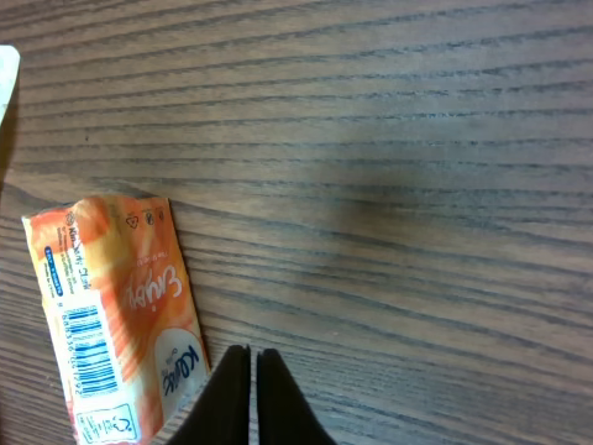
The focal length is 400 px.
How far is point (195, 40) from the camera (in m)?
0.153
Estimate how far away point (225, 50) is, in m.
0.151
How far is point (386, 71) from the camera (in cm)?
13.6
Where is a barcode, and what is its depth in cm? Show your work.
Location: (92, 359)
Endpoints: (81, 307), (98, 395)
Apparent size = √((98 − 81)² + (395 − 307)²) = 90 px
Physical size ≈ 2.7 cm
Distance from the camera = focal length × physical size ÷ apparent size = 400 × 2.7 ÷ 90 = 12.0 cm
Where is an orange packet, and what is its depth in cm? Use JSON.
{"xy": [103, 241], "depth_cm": 11.8}
